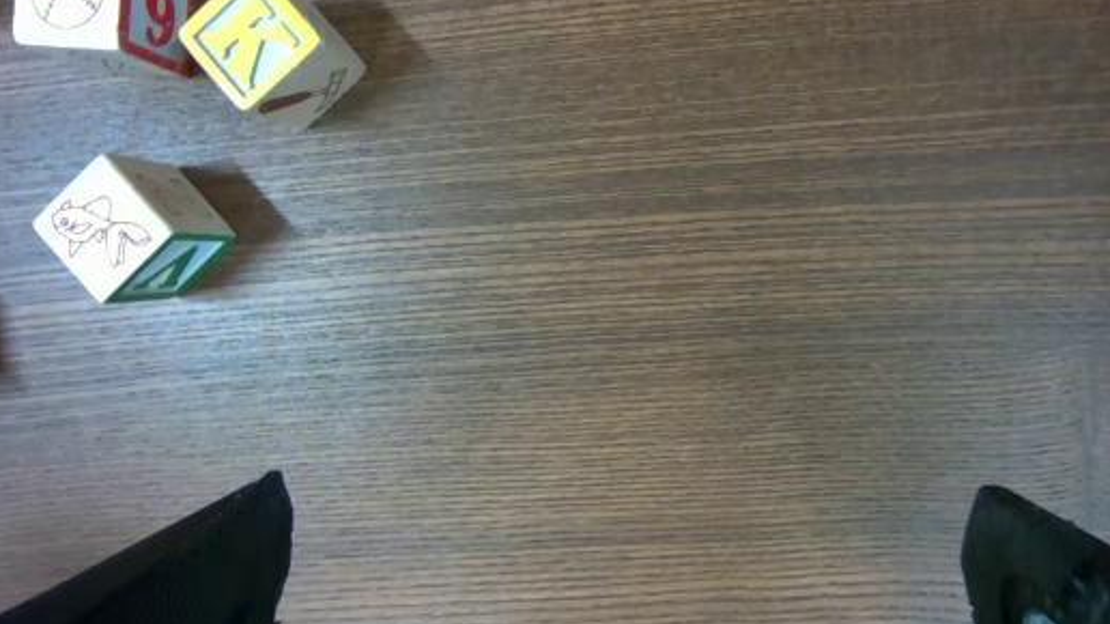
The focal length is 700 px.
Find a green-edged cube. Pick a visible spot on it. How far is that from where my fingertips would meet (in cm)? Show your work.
Where the fingertips would meet: pixel (626, 519), depth ≈ 9.5 cm
Green-edged cube: pixel (134, 229), depth ≈ 18.9 cm
Forward = object depth - fingertip depth = 18.9 - 9.5 = 9.4 cm
Right of the fingertips ≈ -13.5 cm
Down from the fingertips ≈ -4.4 cm
Straight-line distance = sqrt(forward^2 + right^2 + down^2) = sqrt(9.4^2 + (-13.5)^2 + (-4.4)^2) = 17.0 cm
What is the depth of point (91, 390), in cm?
22.1
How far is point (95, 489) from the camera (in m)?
0.221
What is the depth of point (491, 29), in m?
0.215
